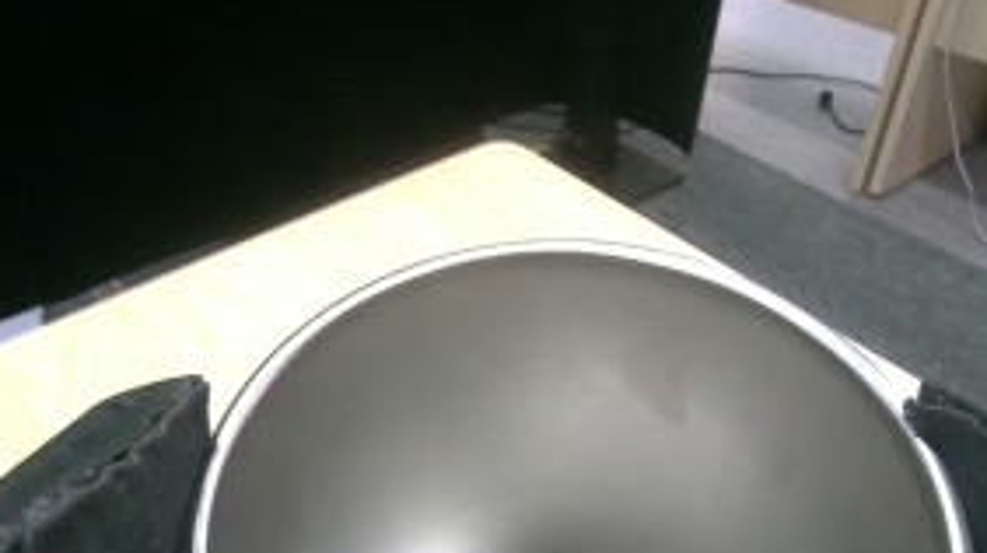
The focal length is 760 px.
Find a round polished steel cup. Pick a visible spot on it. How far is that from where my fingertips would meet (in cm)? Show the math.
Where the fingertips would meet: pixel (541, 397), depth: about 11.2 cm
Round polished steel cup: pixel (582, 537), depth: about 12.0 cm
Ahead = object depth - fingertip depth = 12.0 - 11.2 = 0.8 cm
Right of the fingertips: about 0.7 cm
Down from the fingertips: about 2.3 cm
Distance = sqrt(ahead^2 + right^2 + down^2) = sqrt(0.8^2 + 0.7^2 + 2.3^2) = 2.5 cm
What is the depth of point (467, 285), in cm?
10.5
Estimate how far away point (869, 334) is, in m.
1.321
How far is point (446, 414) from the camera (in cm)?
11.1
